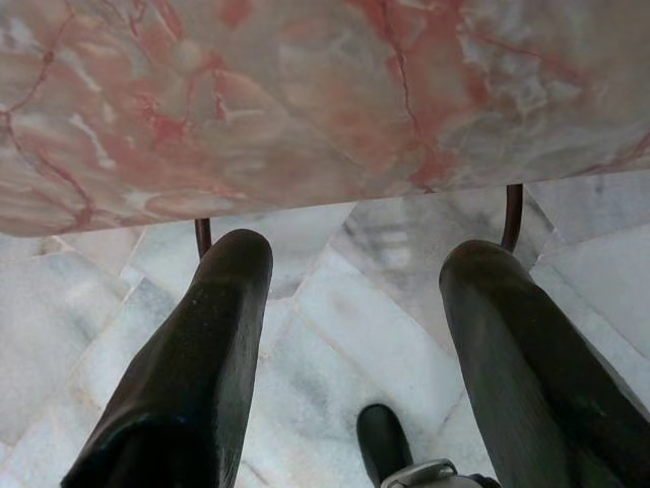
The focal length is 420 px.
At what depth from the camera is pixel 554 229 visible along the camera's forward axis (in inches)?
27.76

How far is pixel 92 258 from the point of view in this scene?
0.74 m

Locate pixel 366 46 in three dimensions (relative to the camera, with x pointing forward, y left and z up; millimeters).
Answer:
(273, -27, 133)

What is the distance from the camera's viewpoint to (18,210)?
43.0 centimetres

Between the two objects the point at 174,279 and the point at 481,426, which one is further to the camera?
the point at 174,279

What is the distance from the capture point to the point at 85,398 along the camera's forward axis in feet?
2.21

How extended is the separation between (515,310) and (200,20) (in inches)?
9.82

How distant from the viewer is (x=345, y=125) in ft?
1.15

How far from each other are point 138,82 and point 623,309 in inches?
29.56

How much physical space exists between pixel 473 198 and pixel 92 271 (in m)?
0.69

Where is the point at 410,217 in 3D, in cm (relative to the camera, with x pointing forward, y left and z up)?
(72.4, -14.9, 5.0)

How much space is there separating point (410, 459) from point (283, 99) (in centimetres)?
51.7

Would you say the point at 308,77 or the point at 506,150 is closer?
the point at 308,77

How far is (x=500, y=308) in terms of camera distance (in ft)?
0.25

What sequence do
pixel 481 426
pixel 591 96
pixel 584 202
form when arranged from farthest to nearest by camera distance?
pixel 584 202 → pixel 591 96 → pixel 481 426

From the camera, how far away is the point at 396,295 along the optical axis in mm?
685

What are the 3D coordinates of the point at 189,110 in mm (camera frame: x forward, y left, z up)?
(312, 104, 103)

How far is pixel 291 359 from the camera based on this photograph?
0.67m

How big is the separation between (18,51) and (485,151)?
0.38 metres

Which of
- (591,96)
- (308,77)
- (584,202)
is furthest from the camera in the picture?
(584,202)

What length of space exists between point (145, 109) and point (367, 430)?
1.707 ft

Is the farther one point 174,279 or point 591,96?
point 174,279

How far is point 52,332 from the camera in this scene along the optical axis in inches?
27.95
